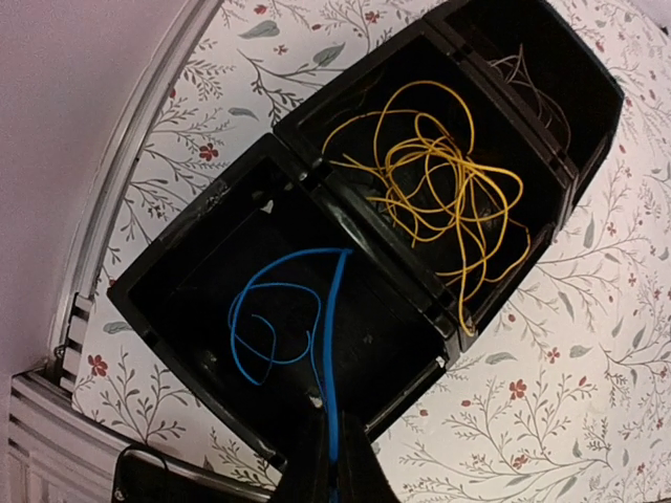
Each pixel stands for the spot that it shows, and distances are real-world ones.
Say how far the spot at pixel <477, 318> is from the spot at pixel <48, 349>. 37.7 centimetres
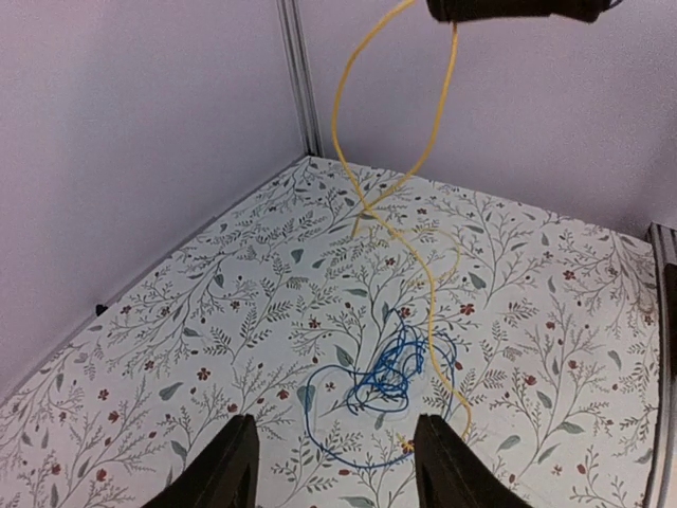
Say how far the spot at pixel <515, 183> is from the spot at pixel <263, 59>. 53.6 centimetres
